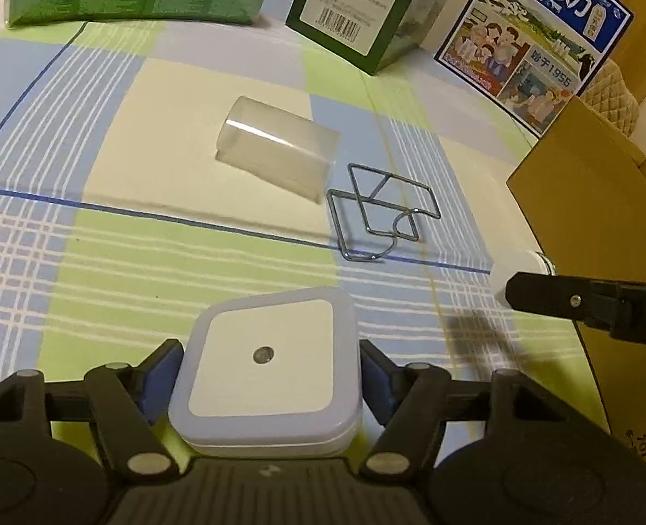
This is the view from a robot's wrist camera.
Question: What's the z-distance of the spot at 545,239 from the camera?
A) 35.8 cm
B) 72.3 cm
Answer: A

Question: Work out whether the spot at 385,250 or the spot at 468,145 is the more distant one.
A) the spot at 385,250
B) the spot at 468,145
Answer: B

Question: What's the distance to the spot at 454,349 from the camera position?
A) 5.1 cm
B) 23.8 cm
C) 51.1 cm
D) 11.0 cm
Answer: B

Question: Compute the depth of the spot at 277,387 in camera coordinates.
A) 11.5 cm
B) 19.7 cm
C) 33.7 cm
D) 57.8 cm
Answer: A

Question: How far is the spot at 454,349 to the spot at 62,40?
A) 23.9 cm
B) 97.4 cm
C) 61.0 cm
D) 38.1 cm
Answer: D

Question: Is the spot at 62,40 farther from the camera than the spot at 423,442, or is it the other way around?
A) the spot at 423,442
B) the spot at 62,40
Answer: B

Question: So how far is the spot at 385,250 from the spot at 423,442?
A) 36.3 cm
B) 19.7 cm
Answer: B

